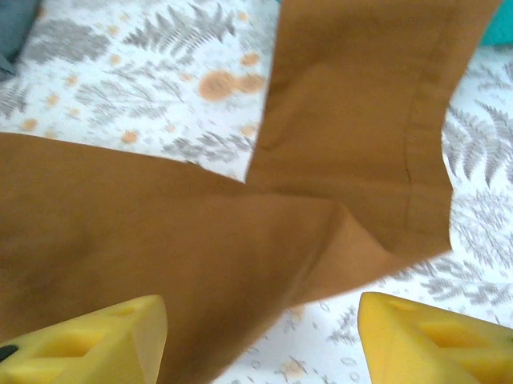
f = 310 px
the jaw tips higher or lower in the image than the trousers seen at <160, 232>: Lower.
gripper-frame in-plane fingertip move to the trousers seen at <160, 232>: Left 91 mm, down 85 mm.
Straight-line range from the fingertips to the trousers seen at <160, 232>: 217 mm.
